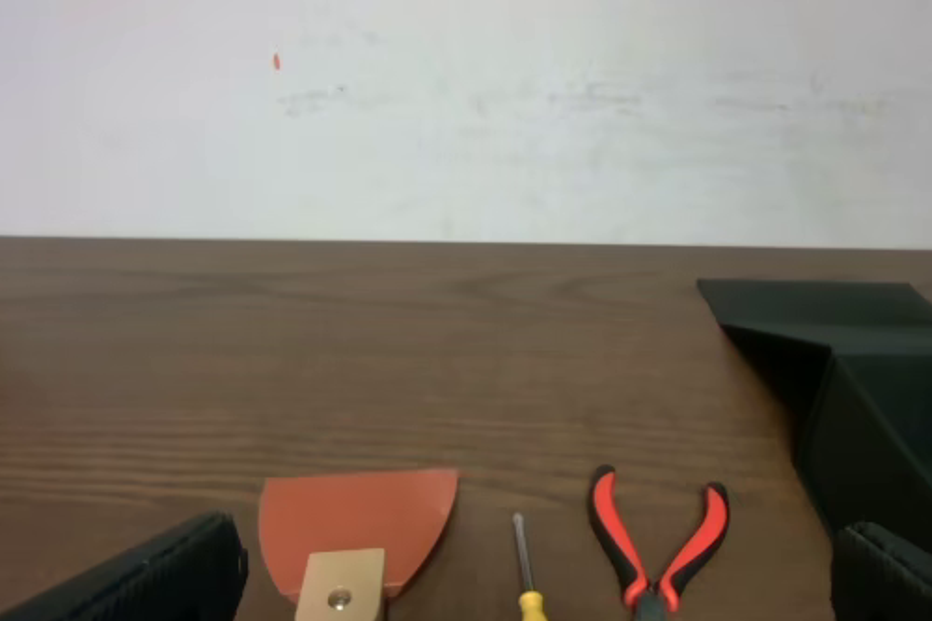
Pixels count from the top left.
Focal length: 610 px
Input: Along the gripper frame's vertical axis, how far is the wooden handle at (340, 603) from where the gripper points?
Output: You'd move 14.3 centimetres down.
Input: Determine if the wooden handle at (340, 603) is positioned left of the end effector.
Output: Yes
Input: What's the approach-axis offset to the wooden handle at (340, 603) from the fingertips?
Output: 11.0 centimetres from the fingertips.
